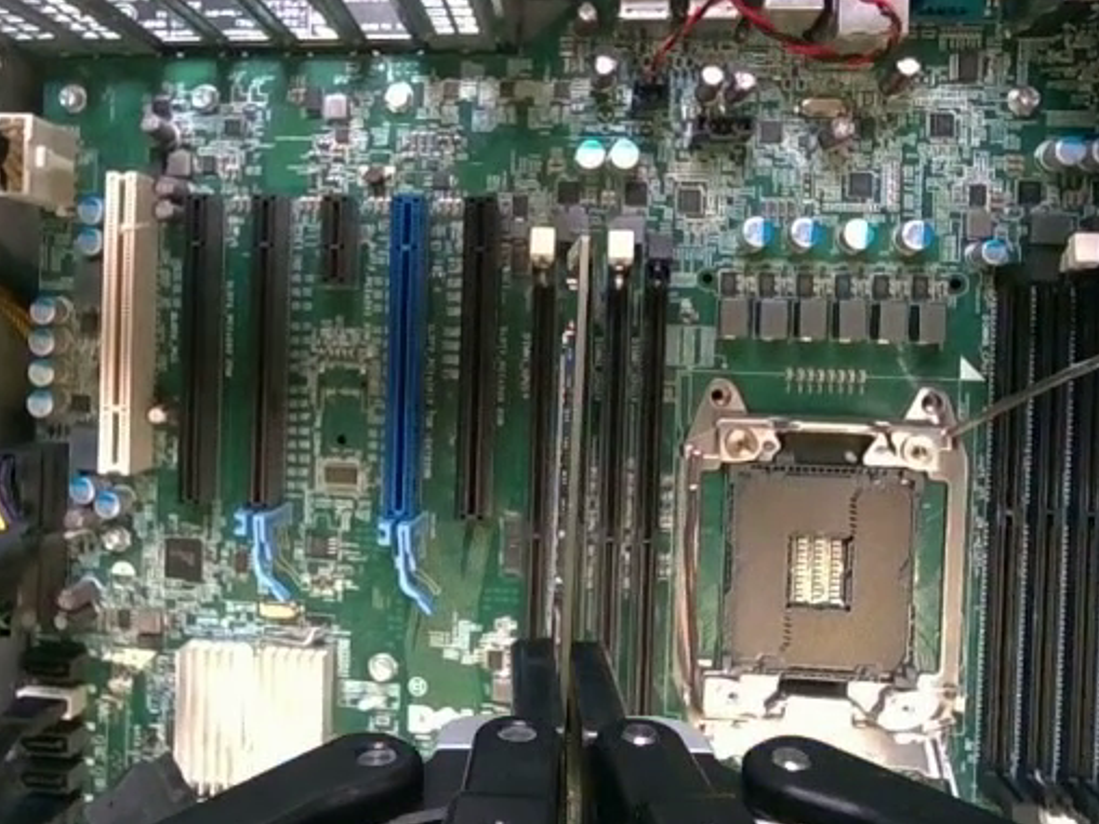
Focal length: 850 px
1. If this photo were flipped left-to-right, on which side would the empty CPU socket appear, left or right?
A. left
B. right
A. left
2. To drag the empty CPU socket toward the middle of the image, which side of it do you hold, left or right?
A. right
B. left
B. left
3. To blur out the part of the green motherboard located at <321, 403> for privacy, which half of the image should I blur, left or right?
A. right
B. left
B. left
